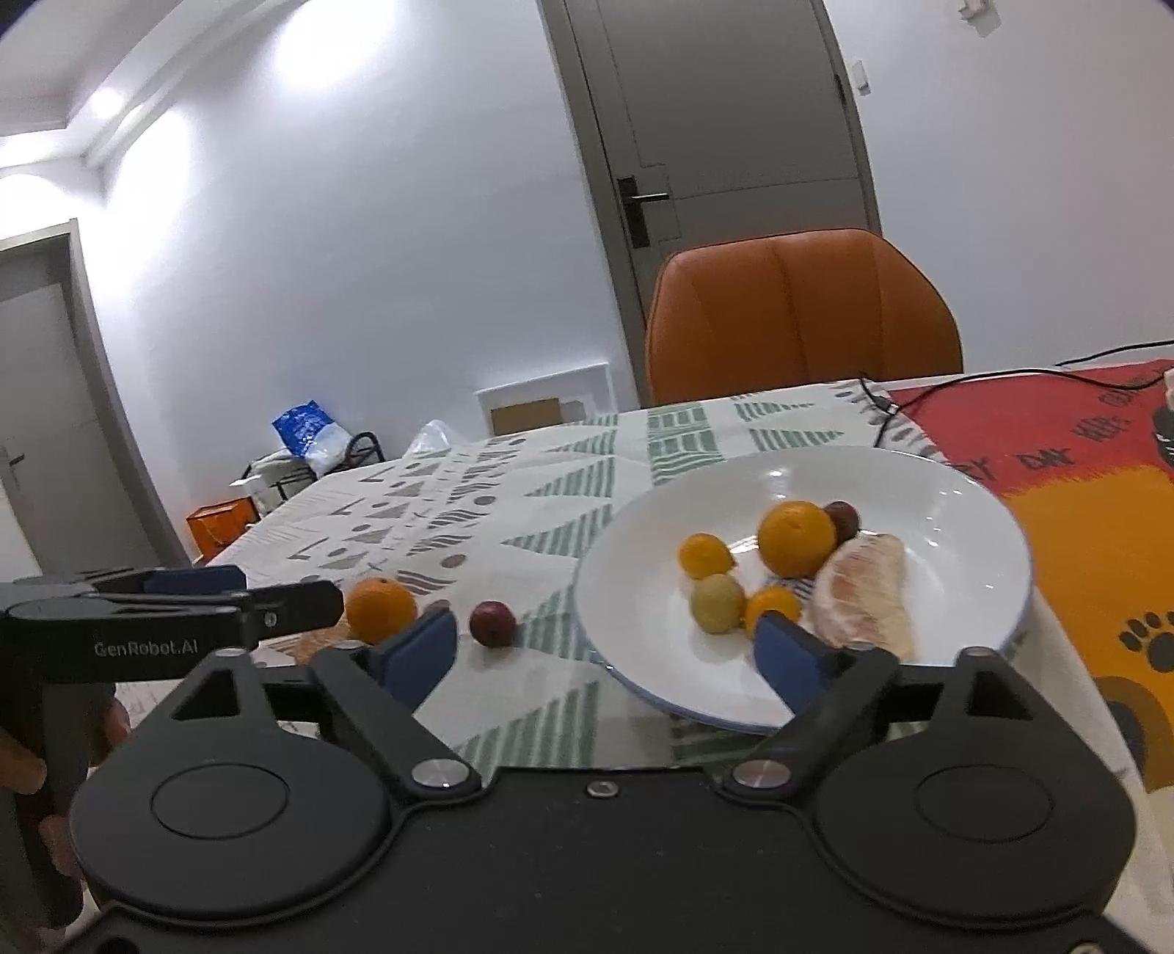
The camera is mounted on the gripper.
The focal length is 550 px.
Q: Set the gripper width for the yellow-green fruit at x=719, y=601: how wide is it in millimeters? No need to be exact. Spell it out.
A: twenty-four millimetres
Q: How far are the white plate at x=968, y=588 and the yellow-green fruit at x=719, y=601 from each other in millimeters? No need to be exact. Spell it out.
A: one hundred eleven millimetres
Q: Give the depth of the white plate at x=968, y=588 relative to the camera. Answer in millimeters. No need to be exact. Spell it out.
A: one hundred ninety-two millimetres
